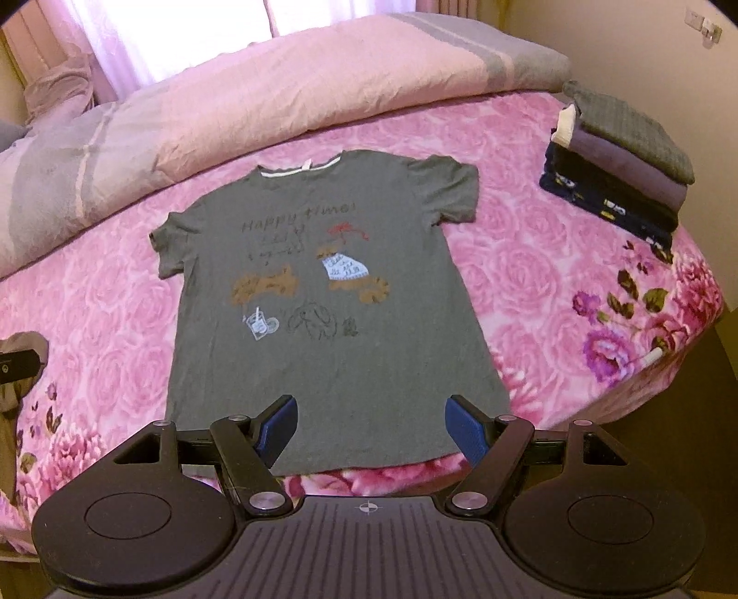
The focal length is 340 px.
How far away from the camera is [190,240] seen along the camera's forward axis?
60.3cm

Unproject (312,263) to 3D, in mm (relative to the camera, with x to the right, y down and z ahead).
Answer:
(-85, -98, 545)

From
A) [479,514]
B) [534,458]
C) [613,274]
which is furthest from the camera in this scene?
[613,274]

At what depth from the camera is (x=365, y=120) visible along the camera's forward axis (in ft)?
2.417

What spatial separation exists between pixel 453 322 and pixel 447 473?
0.676ft

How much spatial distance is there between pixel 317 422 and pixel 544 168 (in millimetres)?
637

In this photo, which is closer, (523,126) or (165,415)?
(165,415)

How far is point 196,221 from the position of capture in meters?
0.626

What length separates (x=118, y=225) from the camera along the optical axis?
0.668 m

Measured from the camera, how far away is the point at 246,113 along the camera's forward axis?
659 mm

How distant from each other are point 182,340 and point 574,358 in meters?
0.601

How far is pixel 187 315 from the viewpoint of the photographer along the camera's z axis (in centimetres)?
52.6

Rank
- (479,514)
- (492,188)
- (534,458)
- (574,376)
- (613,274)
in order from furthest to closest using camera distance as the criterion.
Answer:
(492,188) → (613,274) → (574,376) → (534,458) → (479,514)

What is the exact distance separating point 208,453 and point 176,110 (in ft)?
3.289

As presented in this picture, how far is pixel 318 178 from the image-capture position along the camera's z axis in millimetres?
644

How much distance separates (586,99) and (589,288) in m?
0.377

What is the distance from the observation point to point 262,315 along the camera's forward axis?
0.510 m

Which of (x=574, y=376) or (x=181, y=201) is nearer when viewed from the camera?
(x=574, y=376)

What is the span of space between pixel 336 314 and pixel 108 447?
44.3cm

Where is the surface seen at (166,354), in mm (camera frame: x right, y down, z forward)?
(-325, 47, 499)

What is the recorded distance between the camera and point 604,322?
1.490 feet

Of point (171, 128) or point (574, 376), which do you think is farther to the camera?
point (171, 128)

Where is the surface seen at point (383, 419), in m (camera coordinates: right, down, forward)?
(0.022, 0.118, 0.425)
